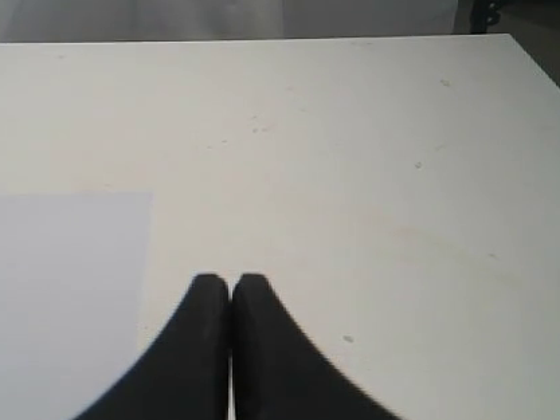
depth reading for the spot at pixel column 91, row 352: 34.0 centimeters
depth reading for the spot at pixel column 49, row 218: 42.3 centimeters
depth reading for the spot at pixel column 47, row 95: 55.4 centimeters
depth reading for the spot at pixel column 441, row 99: 58.0 centimeters
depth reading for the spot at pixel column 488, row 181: 48.3 centimeters
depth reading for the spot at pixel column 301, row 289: 38.6 centimeters
